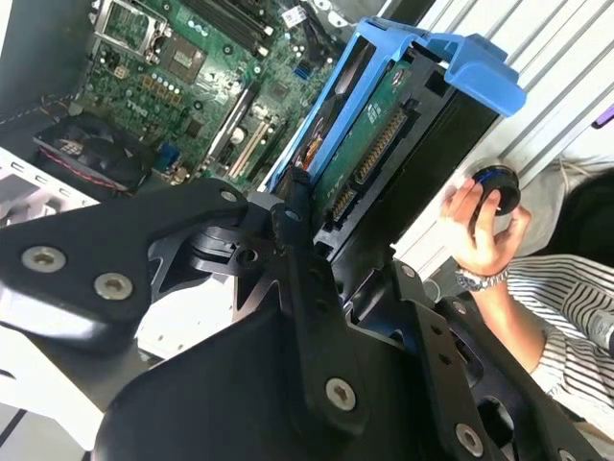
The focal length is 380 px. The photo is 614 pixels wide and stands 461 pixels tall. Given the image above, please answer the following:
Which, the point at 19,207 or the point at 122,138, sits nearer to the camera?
the point at 122,138

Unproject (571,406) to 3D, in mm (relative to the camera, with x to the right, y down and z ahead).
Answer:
(459, 307, 648)

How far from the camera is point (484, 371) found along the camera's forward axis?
3.95 inches

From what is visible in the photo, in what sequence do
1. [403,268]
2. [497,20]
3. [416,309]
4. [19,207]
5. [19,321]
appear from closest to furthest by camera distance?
1. [19,321]
2. [416,309]
3. [403,268]
4. [497,20]
5. [19,207]

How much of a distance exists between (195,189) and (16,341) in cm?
5.4

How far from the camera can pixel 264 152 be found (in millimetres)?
478

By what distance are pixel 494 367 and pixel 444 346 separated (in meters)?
0.02

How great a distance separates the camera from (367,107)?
136 millimetres

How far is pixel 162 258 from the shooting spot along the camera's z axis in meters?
0.09

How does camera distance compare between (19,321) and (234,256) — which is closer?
(19,321)

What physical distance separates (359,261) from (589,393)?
0.69 m

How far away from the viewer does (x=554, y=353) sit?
2.119 feet

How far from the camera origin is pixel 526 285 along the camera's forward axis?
831 mm

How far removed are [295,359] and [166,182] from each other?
17.35 inches

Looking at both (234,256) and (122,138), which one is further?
(122,138)

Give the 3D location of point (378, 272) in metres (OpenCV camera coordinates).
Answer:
(0.025, 0.015, 0.128)

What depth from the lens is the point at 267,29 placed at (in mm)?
392

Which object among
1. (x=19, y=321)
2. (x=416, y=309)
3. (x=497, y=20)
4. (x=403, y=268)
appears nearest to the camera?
(x=19, y=321)

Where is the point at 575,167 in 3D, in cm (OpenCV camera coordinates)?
(51.4, -11.6, 71.6)

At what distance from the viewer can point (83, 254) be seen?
0.228ft

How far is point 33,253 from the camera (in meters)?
0.06

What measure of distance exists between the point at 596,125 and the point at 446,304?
0.68m

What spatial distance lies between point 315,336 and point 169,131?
0.46m
